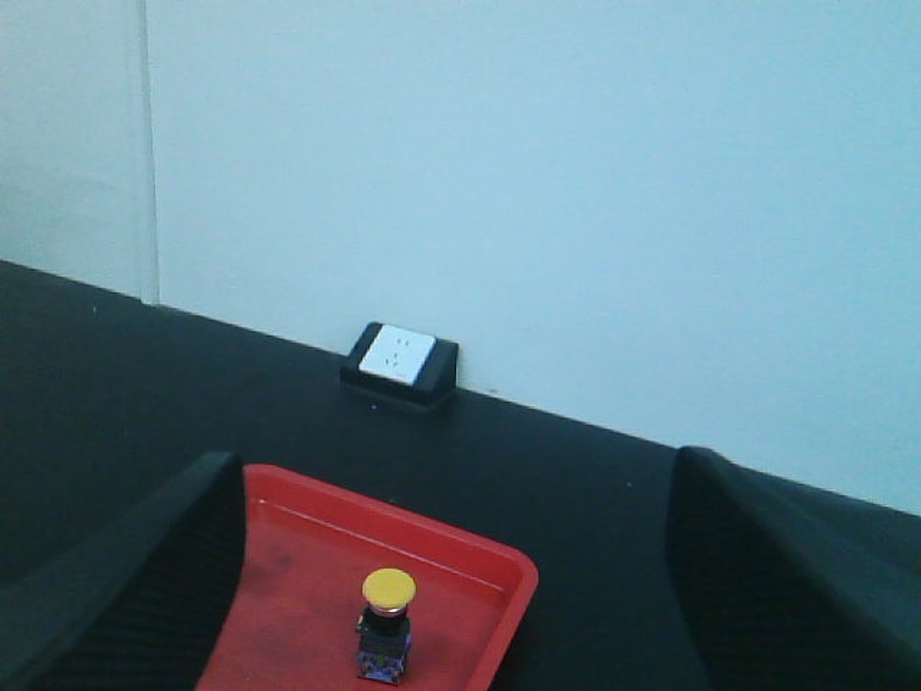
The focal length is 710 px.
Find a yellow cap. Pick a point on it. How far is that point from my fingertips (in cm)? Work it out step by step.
Where the fingertips would meet: at (458, 500), depth ≈ 12.0 cm
Yellow cap: at (389, 589), depth ≈ 52.8 cm
Forward = object depth − fingertip depth = 52.8 − 12.0 = 40.8 cm
Right of the fingertips ≈ -5.1 cm
Down from the fingertips ≈ 16.7 cm
Distance = √(forward² + right² + down²) = √(40.8² + (-5.1)² + 16.7²) = 44.4 cm
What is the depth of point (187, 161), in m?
1.142
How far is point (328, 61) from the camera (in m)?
0.992
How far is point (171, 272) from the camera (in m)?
1.227
